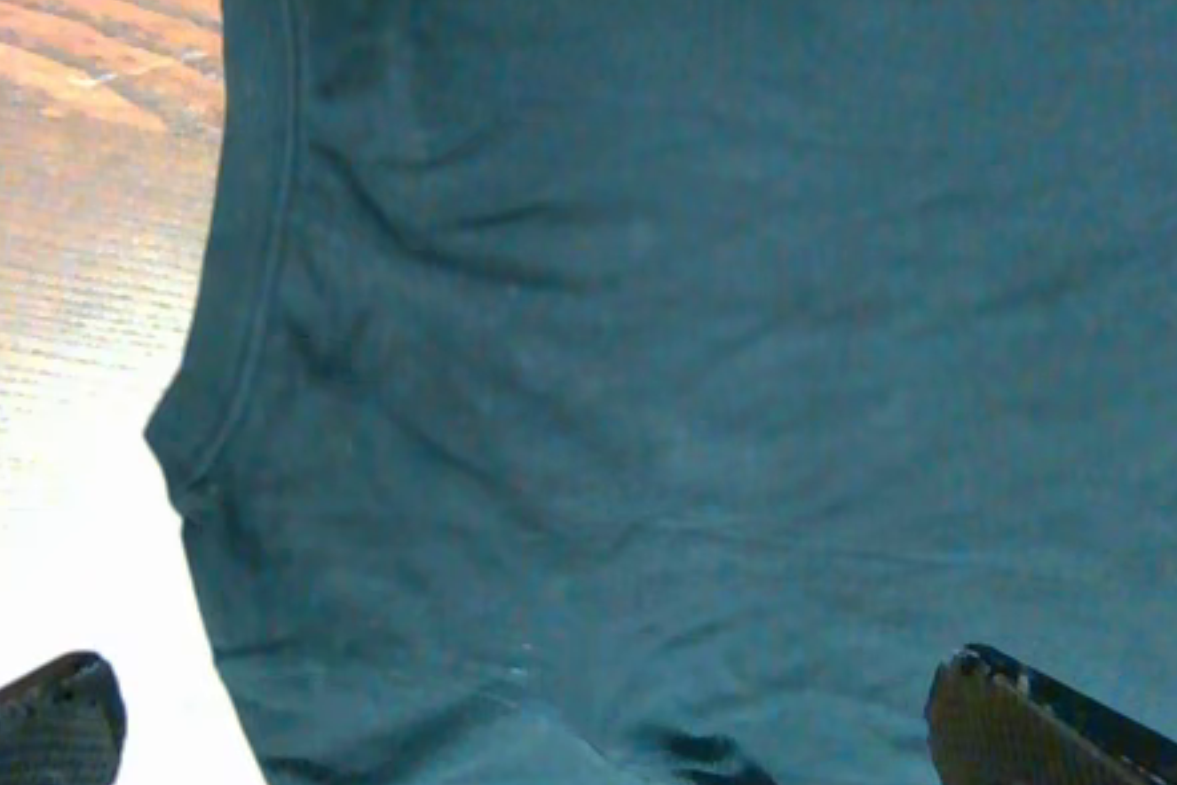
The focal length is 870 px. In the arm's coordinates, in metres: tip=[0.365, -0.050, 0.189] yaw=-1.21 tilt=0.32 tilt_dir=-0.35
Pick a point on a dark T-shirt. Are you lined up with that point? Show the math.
Dark T-shirt: pixel (778, 352)
Going straight down, the gripper lands at: (398, 364)
Offset right in the image ≈ 0.134 m
Offset up in the image ≈ 0.002 m
Image right, in the arm's axes = (cos(yaw), sin(yaw)) = (cos(-1.21), sin(-1.21)) = (0.353, -0.936)
Image up, in the arm's axes = (-sin(yaw), cos(yaw)) = (0.936, 0.353)
Move = offset right × image right + offset up × image up = 0.134 × (0.353, -0.936) + 0.002 × (0.936, 0.353) = (0.049, -0.125) m
Target = tip + move = (0.365, -0.050) + (0.049, -0.125) = (0.414, -0.175) m
Length of the move = √(0.049² + (-0.125)²) = 0.134 m
Lined up (within 0.02 m)? 0.134 ≥ 0.02, so no
